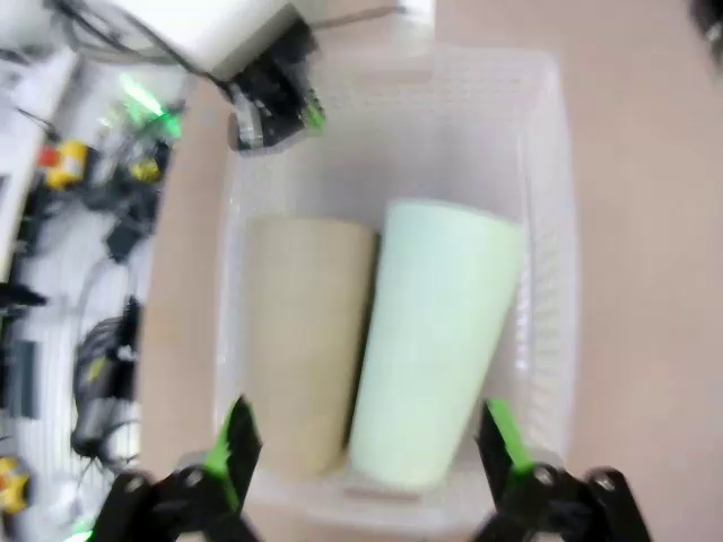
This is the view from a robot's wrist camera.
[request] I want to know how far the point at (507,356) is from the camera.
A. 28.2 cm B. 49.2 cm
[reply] A.
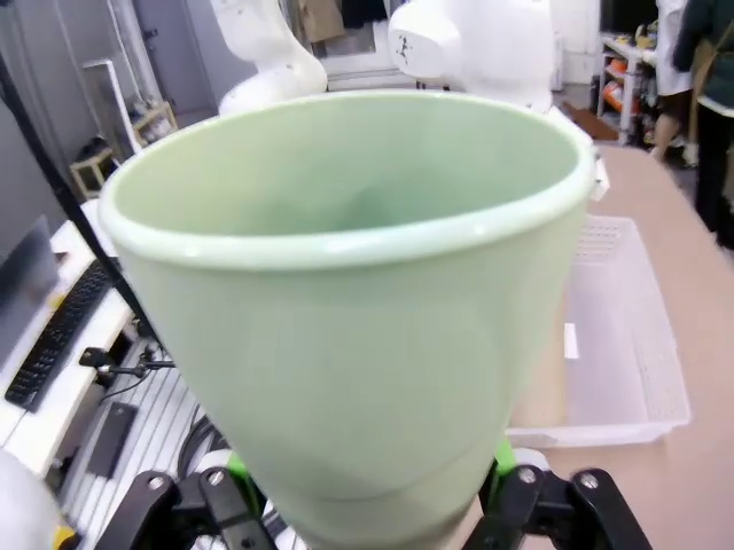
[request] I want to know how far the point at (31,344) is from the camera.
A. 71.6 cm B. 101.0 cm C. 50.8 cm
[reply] A.
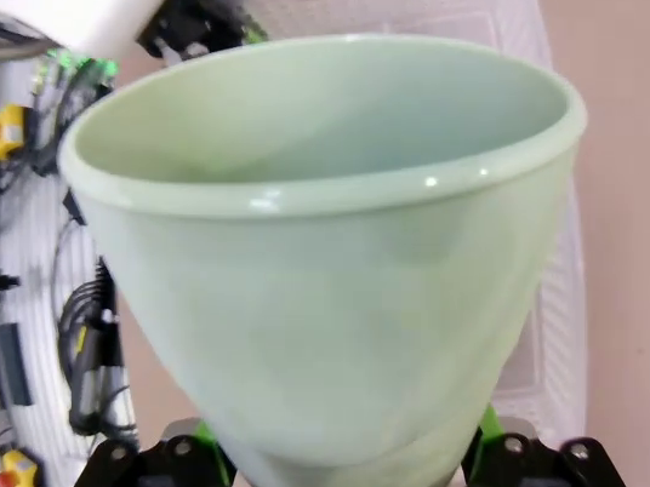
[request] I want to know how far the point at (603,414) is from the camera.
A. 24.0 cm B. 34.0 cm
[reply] A.
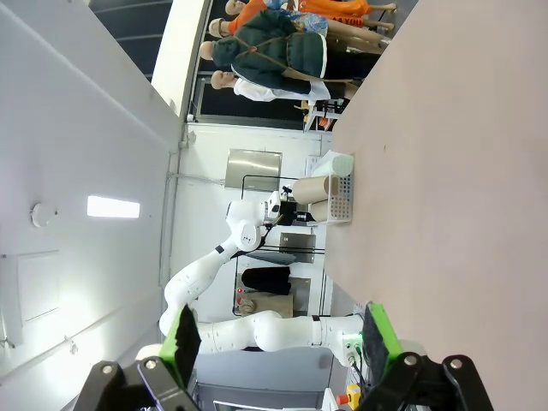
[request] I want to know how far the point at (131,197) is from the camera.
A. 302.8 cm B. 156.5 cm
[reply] A.
